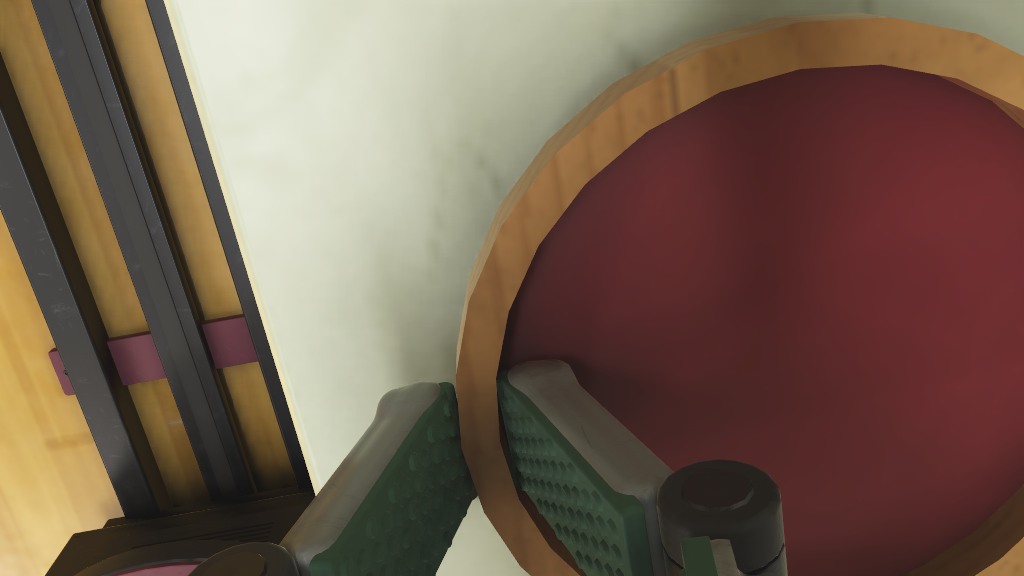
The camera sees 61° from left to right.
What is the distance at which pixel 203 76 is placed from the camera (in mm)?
169

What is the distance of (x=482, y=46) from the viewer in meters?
0.17

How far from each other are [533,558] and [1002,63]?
117 millimetres

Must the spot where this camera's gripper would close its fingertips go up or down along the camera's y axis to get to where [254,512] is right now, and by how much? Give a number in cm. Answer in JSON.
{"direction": "down", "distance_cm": 22.9}

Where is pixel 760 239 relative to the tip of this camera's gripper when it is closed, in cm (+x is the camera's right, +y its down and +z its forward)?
(4.9, -3.8, -0.1)

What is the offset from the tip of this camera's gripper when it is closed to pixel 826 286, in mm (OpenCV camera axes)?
(62, -30, 3)

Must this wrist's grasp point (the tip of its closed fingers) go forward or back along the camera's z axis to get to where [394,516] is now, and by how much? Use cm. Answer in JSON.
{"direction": "back", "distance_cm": 2.3}

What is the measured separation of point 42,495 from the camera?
109.5 centimetres

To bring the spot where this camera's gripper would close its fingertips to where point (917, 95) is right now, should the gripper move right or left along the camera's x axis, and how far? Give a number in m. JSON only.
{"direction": "right", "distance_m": 0.073}

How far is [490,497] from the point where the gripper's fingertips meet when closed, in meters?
0.01

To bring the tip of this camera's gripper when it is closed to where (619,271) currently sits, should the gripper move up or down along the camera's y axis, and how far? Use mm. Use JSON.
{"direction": "up", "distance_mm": 33}

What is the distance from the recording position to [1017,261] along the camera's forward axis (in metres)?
0.16

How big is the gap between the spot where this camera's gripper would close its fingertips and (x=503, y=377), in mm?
14

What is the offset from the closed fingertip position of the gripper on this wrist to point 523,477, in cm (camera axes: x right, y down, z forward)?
(0.7, 0.5, 0.5)

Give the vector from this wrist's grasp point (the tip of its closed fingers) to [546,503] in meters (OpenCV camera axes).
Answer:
(0.010, 0.007, -0.007)

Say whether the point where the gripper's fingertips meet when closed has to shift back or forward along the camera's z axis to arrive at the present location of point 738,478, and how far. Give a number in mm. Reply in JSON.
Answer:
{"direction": "back", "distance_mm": 42}

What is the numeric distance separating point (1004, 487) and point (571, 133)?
11.7 cm

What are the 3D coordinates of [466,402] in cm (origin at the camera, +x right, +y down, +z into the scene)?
(-0.8, 2.0, 15.3)

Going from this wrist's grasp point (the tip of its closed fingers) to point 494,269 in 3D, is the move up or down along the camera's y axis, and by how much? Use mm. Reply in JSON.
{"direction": "up", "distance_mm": 33}

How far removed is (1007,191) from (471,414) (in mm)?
103
